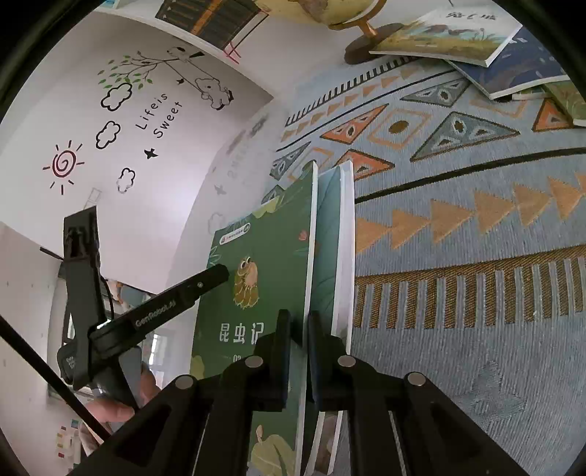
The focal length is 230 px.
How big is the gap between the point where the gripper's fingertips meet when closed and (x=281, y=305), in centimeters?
1.9

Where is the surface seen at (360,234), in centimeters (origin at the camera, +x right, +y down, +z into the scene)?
(4.3, -1.7, 14.6)

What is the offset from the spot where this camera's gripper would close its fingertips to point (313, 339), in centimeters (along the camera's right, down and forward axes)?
(0.7, -0.1, -3.4)

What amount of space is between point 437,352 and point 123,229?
5.045 feet

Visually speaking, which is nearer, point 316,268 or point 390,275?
point 390,275

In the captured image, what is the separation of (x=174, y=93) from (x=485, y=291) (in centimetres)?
218.1

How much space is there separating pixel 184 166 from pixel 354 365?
5.643 ft

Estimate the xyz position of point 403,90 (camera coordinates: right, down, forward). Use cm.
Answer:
(10.6, -16.7, 15.6)

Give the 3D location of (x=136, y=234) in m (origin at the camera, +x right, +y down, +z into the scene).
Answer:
(-1.005, -0.162, 1.155)

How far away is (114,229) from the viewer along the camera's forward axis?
104.9 centimetres

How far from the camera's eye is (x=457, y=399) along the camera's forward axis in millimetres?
68

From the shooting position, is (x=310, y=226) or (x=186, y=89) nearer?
(x=310, y=226)

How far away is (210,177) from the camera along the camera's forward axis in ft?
1.92

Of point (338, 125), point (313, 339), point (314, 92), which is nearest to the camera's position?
point (313, 339)

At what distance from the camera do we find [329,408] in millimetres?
67

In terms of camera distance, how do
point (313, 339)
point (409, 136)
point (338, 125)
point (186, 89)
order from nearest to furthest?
point (313, 339) < point (409, 136) < point (338, 125) < point (186, 89)

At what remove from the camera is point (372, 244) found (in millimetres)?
136

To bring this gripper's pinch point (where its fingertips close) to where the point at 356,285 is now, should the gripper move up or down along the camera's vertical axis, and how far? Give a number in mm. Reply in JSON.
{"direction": "up", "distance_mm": 21}

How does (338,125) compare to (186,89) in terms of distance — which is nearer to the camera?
(338,125)

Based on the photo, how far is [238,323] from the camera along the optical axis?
0.17 m

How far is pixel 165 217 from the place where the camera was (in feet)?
4.27

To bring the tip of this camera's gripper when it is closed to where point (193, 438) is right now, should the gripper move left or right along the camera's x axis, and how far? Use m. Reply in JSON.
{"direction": "left", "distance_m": 0.034}

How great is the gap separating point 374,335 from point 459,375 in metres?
0.05

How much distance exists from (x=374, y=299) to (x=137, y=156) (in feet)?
5.53

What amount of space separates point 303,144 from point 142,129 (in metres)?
1.65

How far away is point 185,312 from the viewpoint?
343 mm

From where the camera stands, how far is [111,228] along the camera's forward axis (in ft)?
3.38
